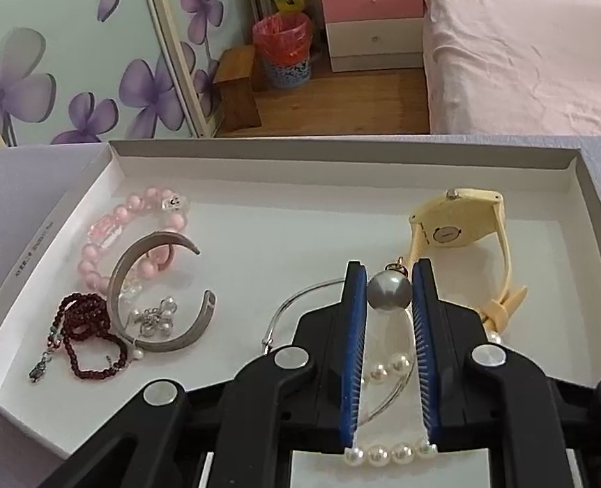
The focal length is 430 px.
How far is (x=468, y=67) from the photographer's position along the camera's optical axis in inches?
35.65

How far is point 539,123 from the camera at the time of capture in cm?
71.2

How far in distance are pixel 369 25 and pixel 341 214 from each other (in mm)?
1685

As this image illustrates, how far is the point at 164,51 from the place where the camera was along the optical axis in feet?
4.453

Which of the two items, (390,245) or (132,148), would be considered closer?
(390,245)

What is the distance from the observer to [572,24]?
0.967 m

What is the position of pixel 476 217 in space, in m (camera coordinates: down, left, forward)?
(-0.011, -0.084, 0.195)

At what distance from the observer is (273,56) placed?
1.697 metres

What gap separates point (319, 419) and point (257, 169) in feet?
0.724

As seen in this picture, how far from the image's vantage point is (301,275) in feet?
0.749

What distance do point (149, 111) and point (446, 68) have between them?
950 mm

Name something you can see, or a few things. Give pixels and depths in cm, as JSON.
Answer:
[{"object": "grey pearl pendant", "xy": [388, 290], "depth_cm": 11.9}, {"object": "yellow watch", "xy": [460, 233], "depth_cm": 20.6}, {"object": "white tray", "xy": [581, 219], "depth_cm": 19.1}]

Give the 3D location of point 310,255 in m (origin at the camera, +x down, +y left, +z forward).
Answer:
(0.006, -0.005, 0.236)

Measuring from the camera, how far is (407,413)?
16.8 centimetres

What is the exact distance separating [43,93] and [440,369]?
3.652ft

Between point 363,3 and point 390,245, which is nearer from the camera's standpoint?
point 390,245

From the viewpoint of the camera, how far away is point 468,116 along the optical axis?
77.9 cm

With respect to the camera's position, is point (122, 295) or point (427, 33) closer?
point (122, 295)
